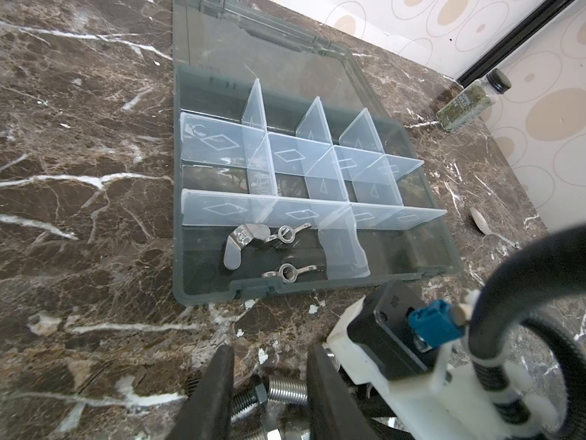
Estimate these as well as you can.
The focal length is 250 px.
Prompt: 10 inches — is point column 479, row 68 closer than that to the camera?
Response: nope

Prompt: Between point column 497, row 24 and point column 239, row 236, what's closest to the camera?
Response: point column 239, row 236

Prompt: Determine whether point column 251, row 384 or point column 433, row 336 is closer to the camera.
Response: point column 433, row 336

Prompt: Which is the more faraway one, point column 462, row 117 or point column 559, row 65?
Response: point column 559, row 65

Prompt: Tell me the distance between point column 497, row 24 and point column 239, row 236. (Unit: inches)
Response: 32.1 inches

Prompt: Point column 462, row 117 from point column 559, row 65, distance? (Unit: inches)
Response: 12.6 inches

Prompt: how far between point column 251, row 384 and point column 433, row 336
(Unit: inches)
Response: 5.0 inches

